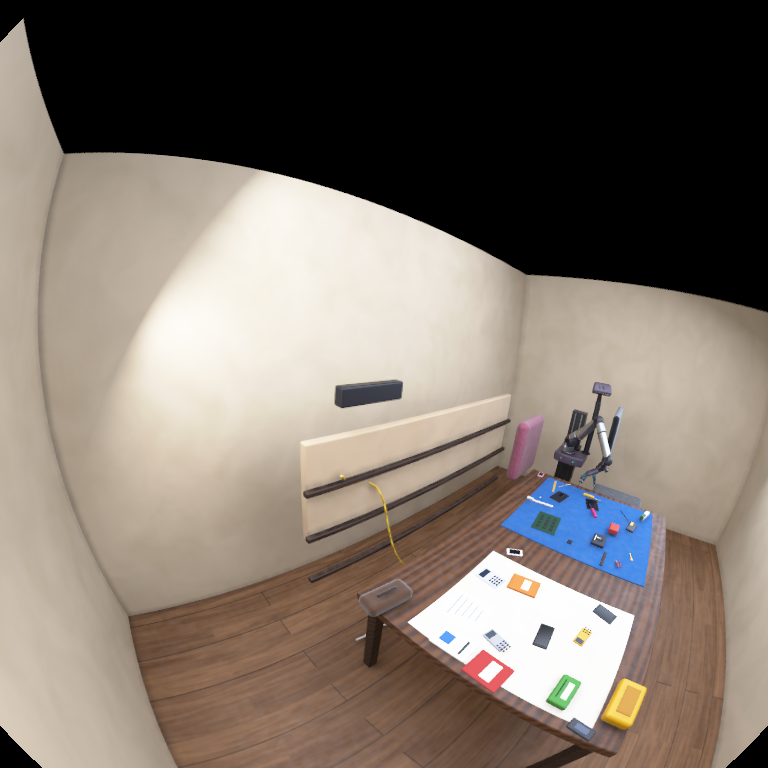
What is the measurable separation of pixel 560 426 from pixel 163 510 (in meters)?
3.938

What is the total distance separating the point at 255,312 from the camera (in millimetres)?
1470

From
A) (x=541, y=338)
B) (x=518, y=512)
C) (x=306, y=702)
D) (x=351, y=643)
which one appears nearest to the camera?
(x=306, y=702)

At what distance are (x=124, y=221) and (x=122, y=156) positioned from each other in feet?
1.123

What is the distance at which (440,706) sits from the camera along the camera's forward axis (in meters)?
0.974

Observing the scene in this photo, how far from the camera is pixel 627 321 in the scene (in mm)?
2625

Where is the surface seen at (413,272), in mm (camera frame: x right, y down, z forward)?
(216, -816, 2162)

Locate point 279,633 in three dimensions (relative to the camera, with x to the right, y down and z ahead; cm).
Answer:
(-63.9, 152.7, 138.8)

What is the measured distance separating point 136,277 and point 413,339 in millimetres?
1861

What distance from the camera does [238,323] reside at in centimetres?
142.2

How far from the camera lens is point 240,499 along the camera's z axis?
1608 millimetres

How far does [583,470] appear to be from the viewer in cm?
312.0

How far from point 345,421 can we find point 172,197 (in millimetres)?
1676

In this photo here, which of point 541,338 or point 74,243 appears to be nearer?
point 74,243

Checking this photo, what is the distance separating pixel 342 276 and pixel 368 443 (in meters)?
0.994

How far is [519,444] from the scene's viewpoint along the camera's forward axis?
261.2cm

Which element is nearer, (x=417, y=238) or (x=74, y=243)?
(x=74, y=243)

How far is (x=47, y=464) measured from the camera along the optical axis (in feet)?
2.385

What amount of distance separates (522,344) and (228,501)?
359.4 cm

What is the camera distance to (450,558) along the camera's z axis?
1364 mm

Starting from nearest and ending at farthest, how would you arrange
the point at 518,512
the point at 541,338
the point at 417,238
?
1. the point at 518,512
2. the point at 417,238
3. the point at 541,338

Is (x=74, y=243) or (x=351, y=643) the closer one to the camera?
(x=74, y=243)

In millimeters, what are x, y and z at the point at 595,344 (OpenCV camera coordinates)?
(2412, -451, 2946)
